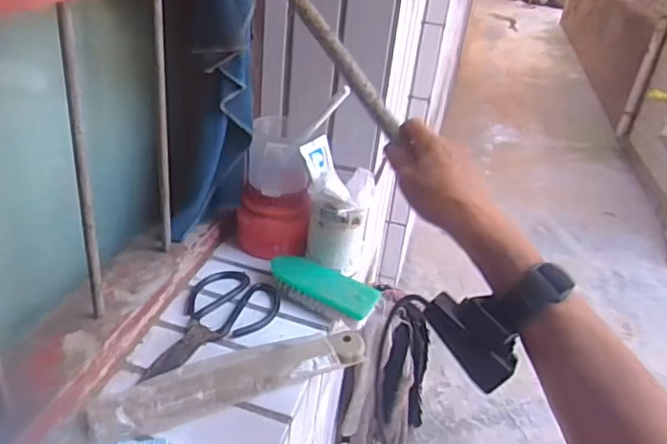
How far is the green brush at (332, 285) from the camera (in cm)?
68.7
